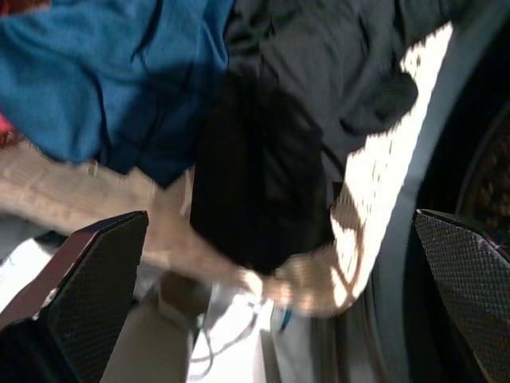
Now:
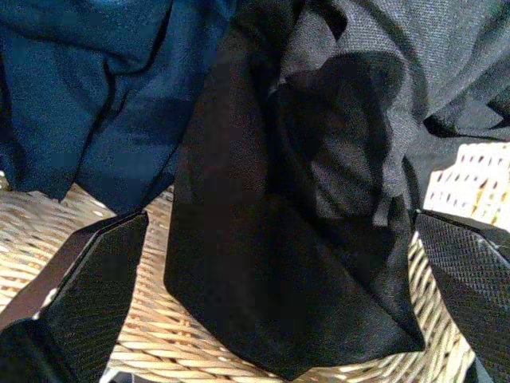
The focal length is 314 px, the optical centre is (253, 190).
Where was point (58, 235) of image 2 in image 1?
[120, 191]
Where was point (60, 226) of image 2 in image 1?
[120, 186]
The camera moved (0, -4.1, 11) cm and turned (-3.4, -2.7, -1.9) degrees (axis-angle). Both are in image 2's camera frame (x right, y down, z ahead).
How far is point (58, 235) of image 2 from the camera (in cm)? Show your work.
Match in image 1: (120, 191)
Lens distortion: small
Without the rotation = (120, 191) rotated by (3.4, 2.7, 1.9) degrees = (137, 168)
Shift in x = 137 - 58 = 79 px
Pixels from centre = 137 - 253 = -116 px
Depth = (focal length * move right - pixels from centre * move ahead) / shift = (314 * 0 - (-116) * 11) / 79 = (0 - (-1276)) / 79 = 1276 / 79 = 16.2 cm
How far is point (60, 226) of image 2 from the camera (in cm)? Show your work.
Match in image 1: (120, 186)
Lens distortion: small
Without the rotation = (120, 186) rotated by (3.4, 2.7, 1.9) degrees = (137, 163)
Shift in x = 137 - 60 = 77 px
Pixels from centre = 137 - 253 = -116 px
Depth = (focal length * move right - pixels from centre * move ahead) / shift = (314 * 0 - (-116) * 11) / 77 = (0 - (-1276)) / 77 = 1276 / 77 = 16.6 cm
